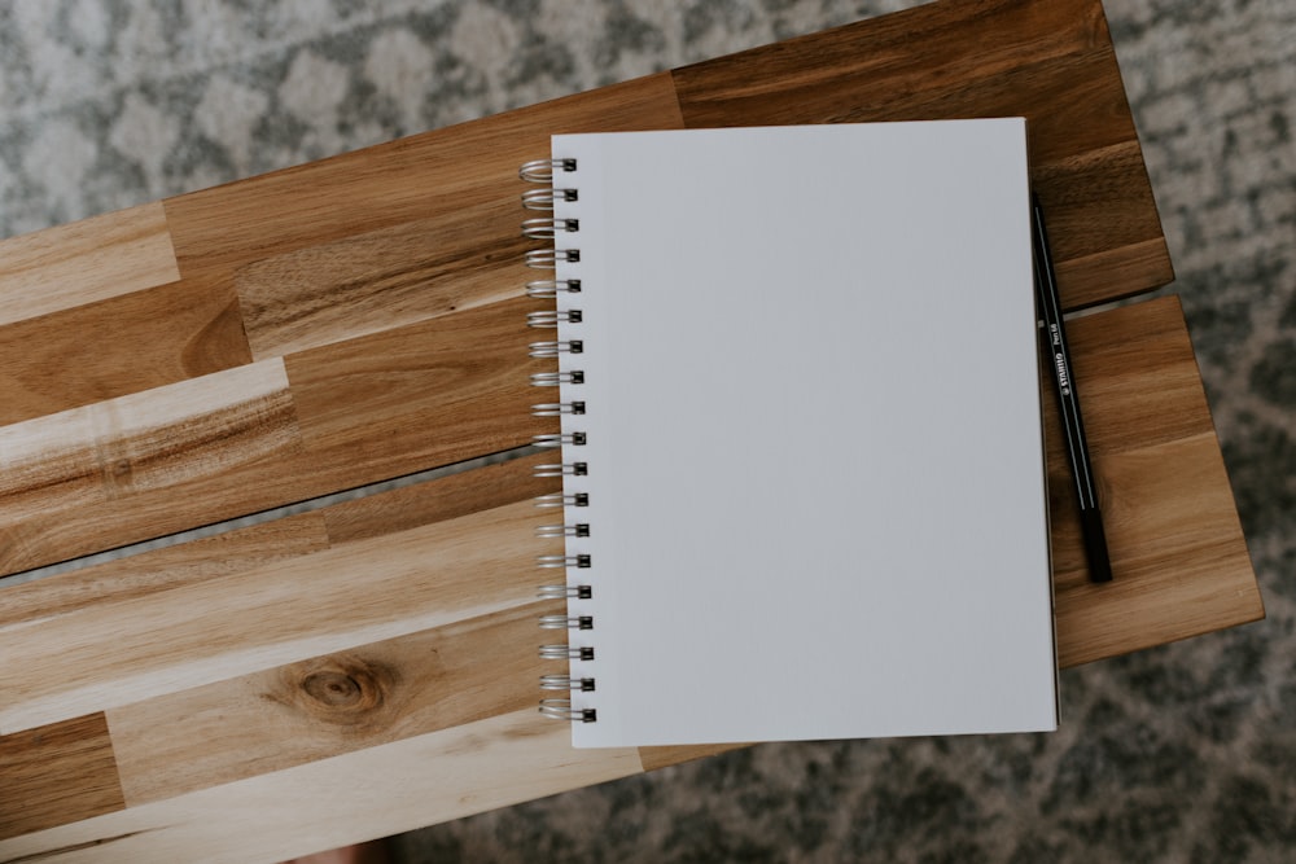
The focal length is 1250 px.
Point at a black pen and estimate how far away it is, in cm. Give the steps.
Location: (1069, 402)
Opposite edges: (1030, 197), (1103, 580)
Size in the image = √((1103 − 1030)² + (580 − 197)²) = 390 px
True size ≈ 16.2 cm
Depth = focal length × true size / size in the image = 1250 × 16.2 / 390 = 51.9 cm
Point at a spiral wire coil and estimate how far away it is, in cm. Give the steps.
Location: (560, 439)
Opposite edges: (548, 159), (568, 719)
Size in the image = √((568 − 548)² + (719 − 159)²) = 560 px
True size ≈ 23.1 cm
Depth = focal length × true size / size in the image = 1250 × 23.1 / 560 = 51.6 cm
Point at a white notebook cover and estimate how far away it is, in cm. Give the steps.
Location: (805, 434)
Opposite edges: (789, 128), (821, 735)
Size in the image = √((821 − 789)² + (735 − 128)²) = 608 px
True size ≈ 24.5 cm
Depth = focal length × true size / size in the image = 1250 × 24.5 / 608 = 50.4 cm
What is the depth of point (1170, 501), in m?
0.521
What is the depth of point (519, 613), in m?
0.527
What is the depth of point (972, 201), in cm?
50.2
